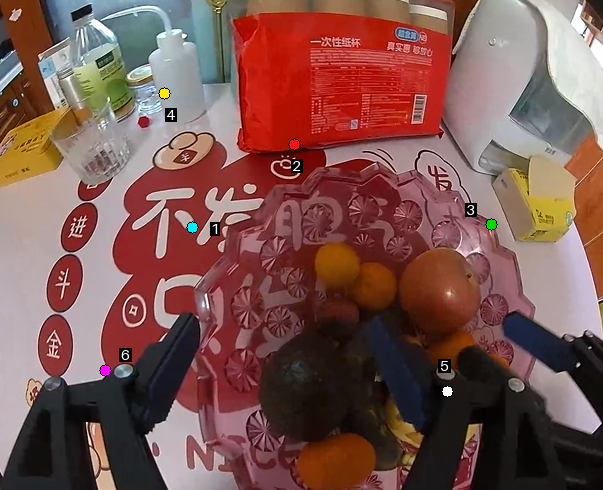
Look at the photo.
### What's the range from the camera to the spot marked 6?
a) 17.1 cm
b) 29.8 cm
a) 17.1 cm

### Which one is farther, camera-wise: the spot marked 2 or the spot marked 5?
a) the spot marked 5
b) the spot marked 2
b) the spot marked 2

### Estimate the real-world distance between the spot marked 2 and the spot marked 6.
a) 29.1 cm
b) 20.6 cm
a) 29.1 cm

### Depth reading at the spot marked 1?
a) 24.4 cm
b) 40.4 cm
a) 24.4 cm

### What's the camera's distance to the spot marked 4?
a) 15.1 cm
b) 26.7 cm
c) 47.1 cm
b) 26.7 cm

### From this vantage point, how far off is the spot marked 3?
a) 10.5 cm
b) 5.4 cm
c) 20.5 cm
c) 20.5 cm

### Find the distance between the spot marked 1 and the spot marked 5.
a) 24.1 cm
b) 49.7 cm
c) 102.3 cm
a) 24.1 cm

